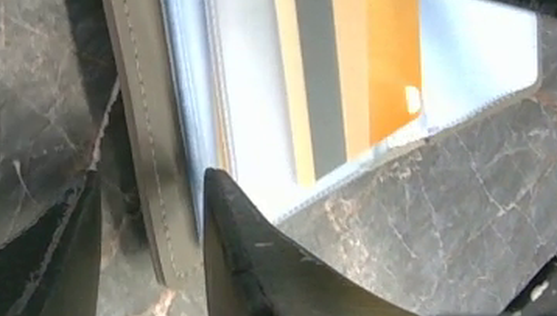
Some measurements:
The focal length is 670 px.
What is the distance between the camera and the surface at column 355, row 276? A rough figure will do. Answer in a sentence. Along the camera's viewing axis, the surface at column 355, row 276 is 22 centimeters out.
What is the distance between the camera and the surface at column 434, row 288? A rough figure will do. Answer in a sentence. Along the camera's viewing axis, the surface at column 434, row 288 is 25 centimeters out.
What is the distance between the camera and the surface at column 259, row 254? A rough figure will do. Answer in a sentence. Along the camera's viewing axis, the surface at column 259, row 254 is 10 centimeters out.
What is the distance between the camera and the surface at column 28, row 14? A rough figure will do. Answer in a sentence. Along the camera's viewing axis, the surface at column 28, row 14 is 13 centimeters out.
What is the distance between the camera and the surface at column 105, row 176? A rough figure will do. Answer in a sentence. Along the camera's viewing axis, the surface at column 105, row 176 is 15 centimeters out.
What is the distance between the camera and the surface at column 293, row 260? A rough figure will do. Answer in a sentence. Along the camera's viewing axis, the surface at column 293, row 260 is 10 centimeters out.
